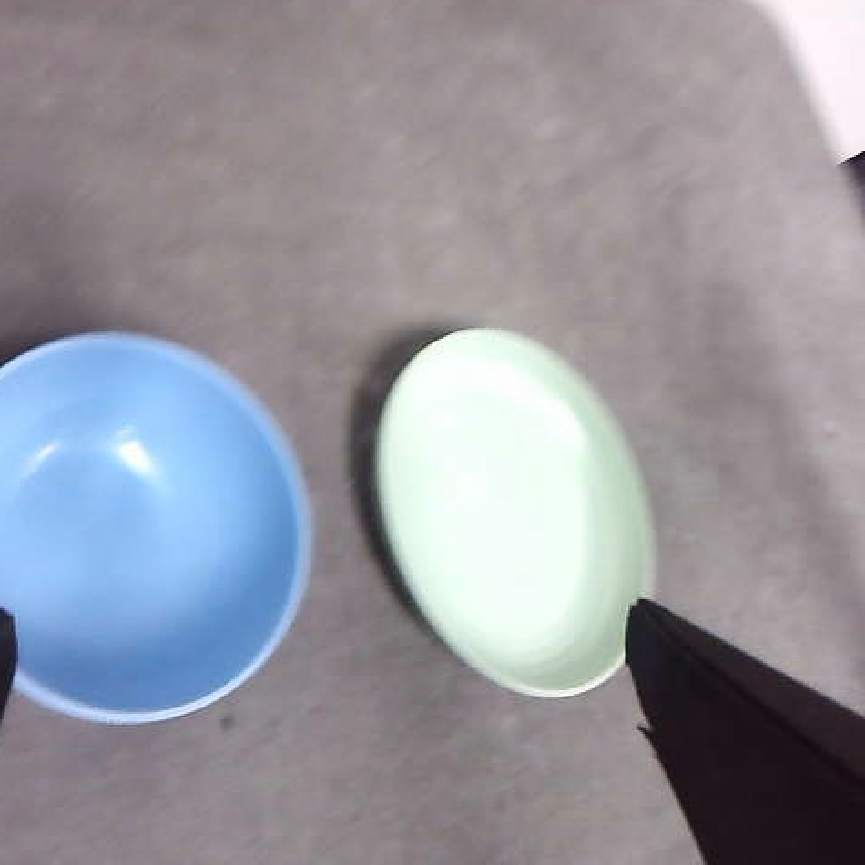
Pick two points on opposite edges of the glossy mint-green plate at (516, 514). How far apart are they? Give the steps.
Real span: about 20.0 cm
Opposite edges: (432, 345), (600, 682)
Span in pixels = sqrt((600 - 432)^2 + (682 - 345)^2) = 377 px
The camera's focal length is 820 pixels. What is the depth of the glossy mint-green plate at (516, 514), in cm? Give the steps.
Depth = focal length * real span / span in pixels = 820 * 20.0 / 377 = 43.5 cm
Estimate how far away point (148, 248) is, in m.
0.389
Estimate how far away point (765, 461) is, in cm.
64.8
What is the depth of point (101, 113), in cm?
39.8
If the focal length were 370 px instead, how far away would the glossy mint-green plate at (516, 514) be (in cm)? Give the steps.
Depth = focal length * real span / span in pixels = 370 * 20.0 / 377 = 19.6 cm
